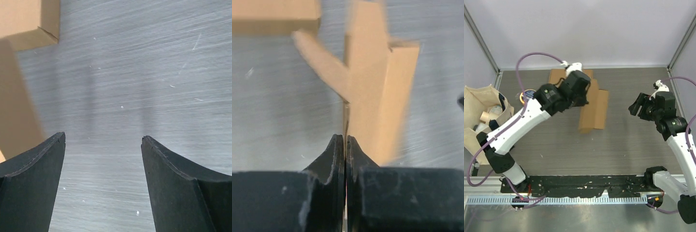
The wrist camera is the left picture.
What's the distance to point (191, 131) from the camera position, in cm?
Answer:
I'd say 31.5 cm.
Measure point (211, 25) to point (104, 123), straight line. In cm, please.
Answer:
24.6 cm or so.
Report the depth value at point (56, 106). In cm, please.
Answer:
Depth: 40.6 cm.
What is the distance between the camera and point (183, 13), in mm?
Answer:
Depth: 326 mm.
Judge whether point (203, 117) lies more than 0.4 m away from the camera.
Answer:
No.
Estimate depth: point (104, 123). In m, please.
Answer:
Approximately 0.368 m.
